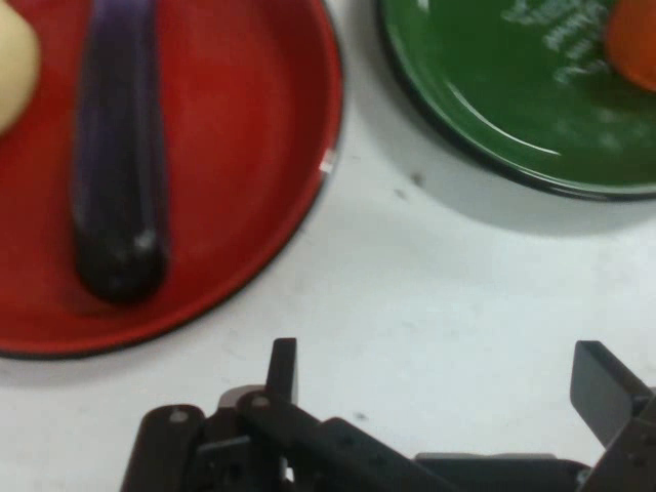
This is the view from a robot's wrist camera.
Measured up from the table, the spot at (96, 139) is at 0.038 m.
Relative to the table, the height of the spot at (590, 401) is 0.132 m.
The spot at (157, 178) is 0.026 m above the table.
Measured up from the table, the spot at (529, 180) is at 0.028 m.
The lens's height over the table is 0.294 m.
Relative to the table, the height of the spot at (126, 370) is 0.000 m.
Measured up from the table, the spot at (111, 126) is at 0.037 m.
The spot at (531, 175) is 0.030 m above the table.
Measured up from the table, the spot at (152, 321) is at 0.029 m.
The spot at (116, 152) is 0.037 m above the table.
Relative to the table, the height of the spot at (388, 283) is 0.000 m.
